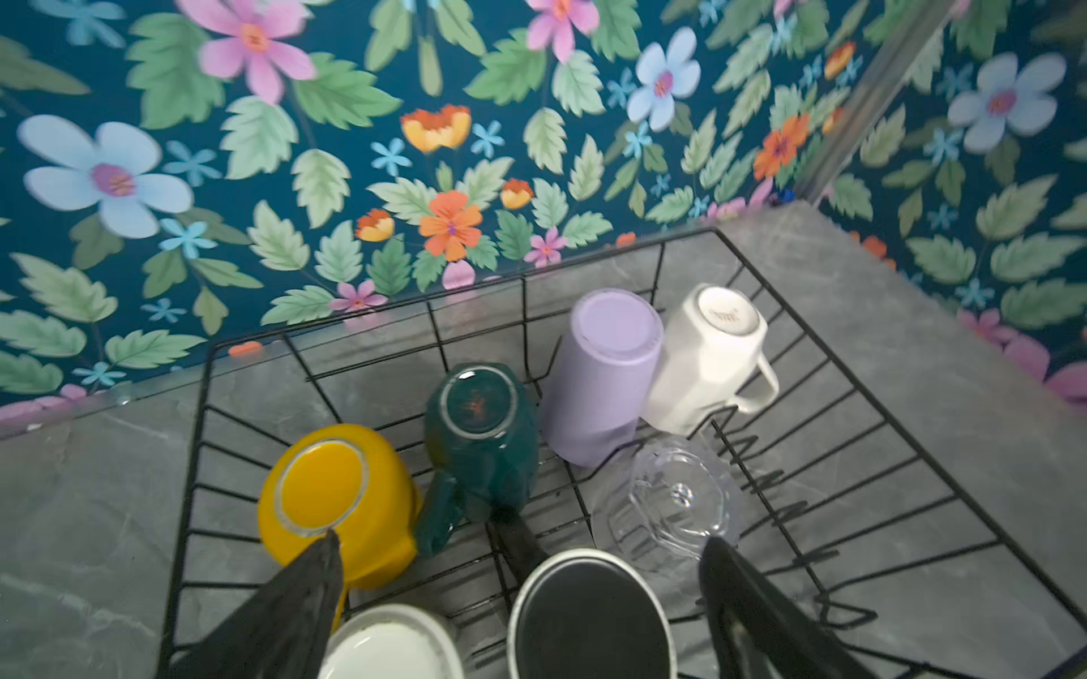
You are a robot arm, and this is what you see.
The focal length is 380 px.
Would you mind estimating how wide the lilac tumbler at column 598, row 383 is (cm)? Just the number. 6.6
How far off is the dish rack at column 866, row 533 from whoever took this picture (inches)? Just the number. 12.9
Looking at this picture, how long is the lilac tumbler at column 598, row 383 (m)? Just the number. 0.143
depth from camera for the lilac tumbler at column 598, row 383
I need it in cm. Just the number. 24.5
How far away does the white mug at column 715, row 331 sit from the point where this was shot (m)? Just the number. 0.266
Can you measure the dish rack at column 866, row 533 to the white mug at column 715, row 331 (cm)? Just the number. 23.7
